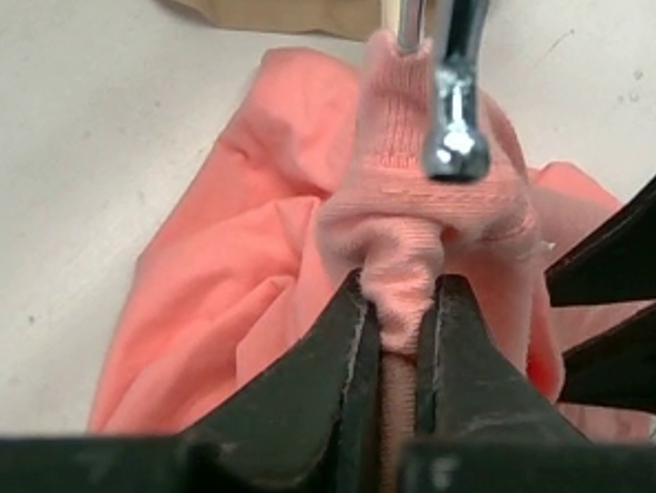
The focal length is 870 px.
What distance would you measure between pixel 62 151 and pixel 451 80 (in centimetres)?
40.5

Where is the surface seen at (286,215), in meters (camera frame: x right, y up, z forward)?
(-0.020, 0.016, 0.446)

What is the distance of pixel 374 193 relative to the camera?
0.12 meters

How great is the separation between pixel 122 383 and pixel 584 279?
0.25 meters

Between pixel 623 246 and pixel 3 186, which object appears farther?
pixel 3 186

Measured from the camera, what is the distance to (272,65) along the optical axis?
0.45 metres

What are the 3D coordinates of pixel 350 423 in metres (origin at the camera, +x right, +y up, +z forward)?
(0.002, -0.017, 0.086)

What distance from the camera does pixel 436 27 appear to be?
4.69 inches

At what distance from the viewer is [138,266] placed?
45.4 cm

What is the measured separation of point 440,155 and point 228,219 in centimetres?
34.2

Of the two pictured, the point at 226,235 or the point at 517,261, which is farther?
the point at 226,235

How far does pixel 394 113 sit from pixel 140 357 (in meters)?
0.33

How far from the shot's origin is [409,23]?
0.12m

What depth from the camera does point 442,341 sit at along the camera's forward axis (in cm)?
10.8

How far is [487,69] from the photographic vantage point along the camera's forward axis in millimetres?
501

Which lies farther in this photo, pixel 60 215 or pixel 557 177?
pixel 60 215

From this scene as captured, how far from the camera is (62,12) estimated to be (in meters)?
0.52

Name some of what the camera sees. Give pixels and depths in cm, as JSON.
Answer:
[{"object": "t-shirt", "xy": [230, 286], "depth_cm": 44.3}]
